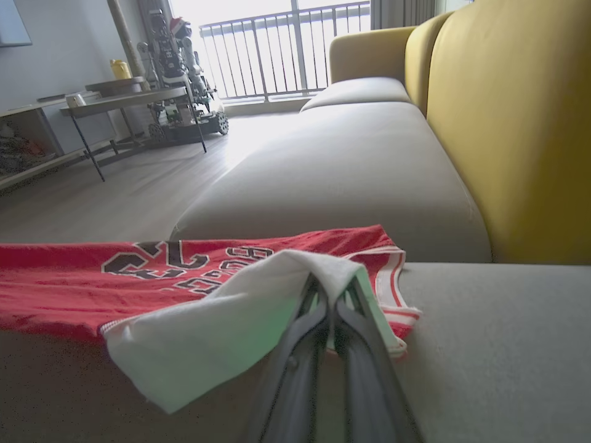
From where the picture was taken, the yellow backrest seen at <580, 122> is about 29.5 cm away.
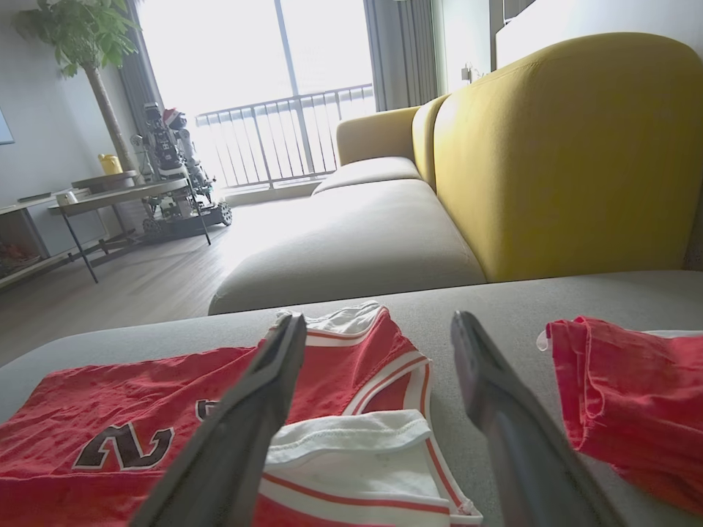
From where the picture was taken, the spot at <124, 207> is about 283.3 cm away.
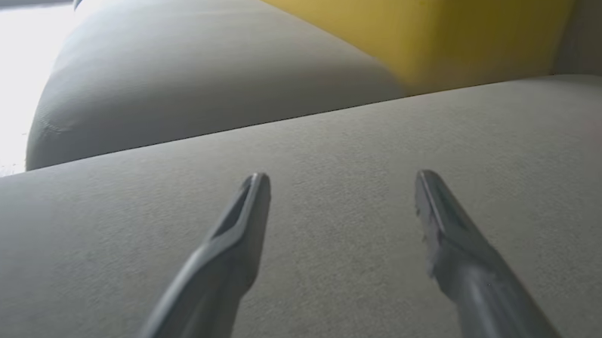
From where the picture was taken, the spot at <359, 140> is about 32.5 cm away.
